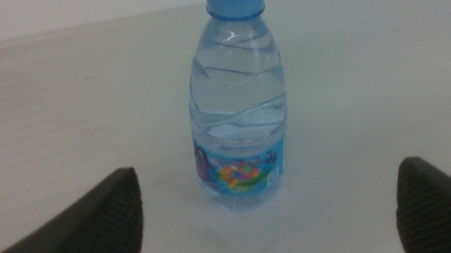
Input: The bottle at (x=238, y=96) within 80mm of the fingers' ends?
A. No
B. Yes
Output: A.
